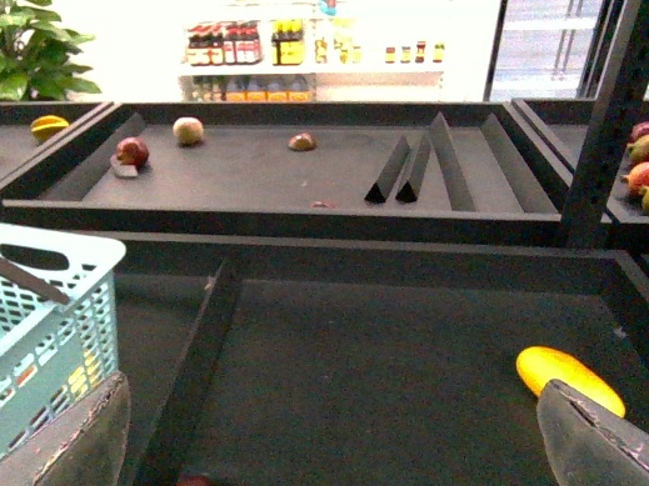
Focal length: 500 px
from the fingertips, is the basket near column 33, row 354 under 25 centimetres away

No.

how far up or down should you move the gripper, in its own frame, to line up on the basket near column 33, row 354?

Down: 21.7 centimetres.

